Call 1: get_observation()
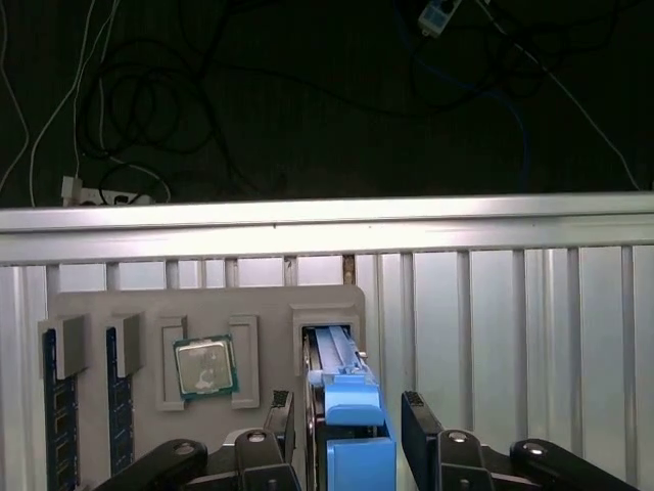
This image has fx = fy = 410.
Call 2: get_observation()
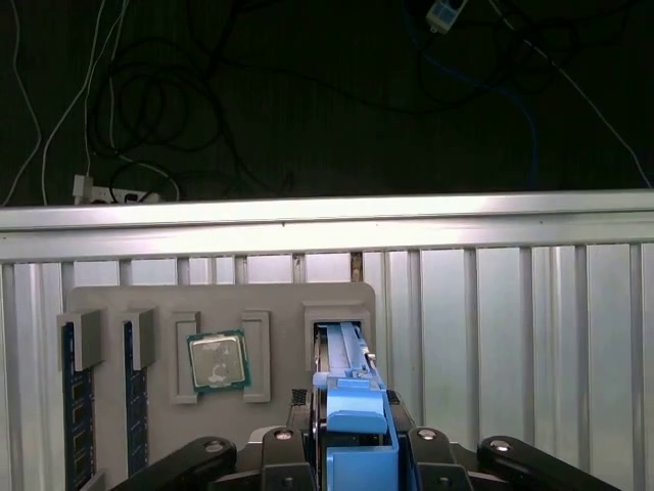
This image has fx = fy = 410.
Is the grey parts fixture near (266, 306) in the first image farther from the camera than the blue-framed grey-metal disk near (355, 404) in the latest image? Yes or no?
yes

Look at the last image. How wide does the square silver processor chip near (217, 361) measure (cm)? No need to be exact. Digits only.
4

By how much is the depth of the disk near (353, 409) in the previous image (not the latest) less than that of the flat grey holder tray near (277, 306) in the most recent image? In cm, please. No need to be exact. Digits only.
15

